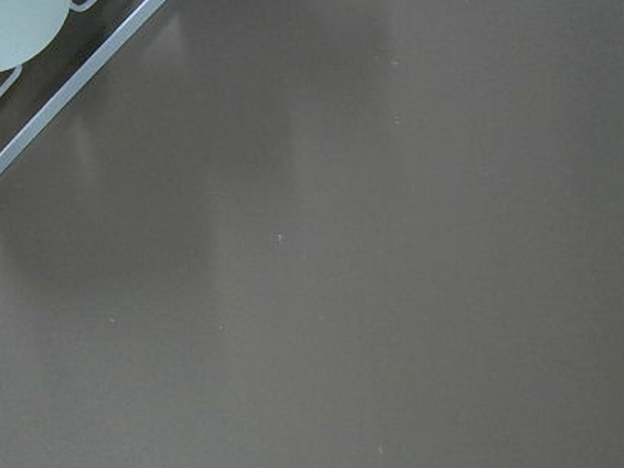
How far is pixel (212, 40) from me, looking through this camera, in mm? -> 391
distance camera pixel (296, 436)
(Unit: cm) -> 37.3
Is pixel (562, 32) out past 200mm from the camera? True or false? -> true
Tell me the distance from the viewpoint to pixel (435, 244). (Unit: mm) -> 374
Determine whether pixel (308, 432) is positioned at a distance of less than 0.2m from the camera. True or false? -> false
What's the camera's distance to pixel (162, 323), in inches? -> 15.0
